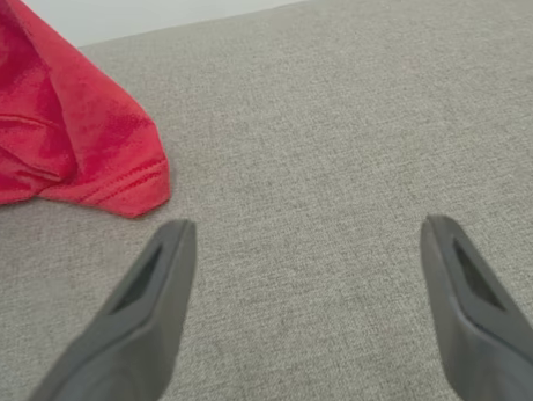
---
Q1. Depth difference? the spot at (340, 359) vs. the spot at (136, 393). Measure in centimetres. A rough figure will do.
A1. around 11 centimeters

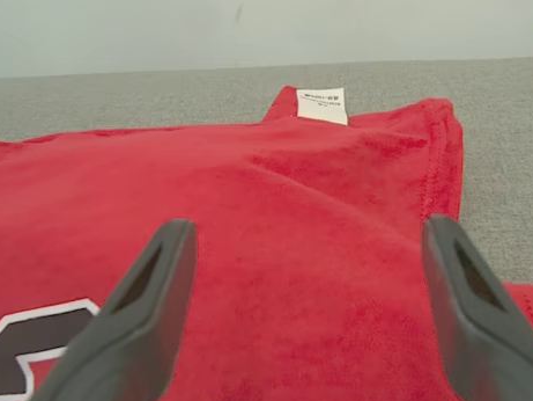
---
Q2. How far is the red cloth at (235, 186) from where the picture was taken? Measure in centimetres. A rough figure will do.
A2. around 21 centimeters

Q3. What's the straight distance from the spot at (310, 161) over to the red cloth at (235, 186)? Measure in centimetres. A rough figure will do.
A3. around 4 centimeters

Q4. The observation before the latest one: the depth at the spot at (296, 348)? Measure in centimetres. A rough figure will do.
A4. around 20 centimeters

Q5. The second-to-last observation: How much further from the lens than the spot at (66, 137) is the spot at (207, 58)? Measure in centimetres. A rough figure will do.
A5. around 12 centimeters

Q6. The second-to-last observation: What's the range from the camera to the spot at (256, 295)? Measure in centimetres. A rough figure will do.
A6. around 22 centimeters

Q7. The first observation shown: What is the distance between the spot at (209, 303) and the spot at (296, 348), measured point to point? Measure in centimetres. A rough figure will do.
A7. around 4 centimeters

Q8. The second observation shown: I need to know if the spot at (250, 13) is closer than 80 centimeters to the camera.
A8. yep

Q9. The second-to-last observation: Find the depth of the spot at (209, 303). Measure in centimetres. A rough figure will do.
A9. around 22 centimeters

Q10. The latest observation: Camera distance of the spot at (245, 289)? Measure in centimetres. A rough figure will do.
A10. around 18 centimeters

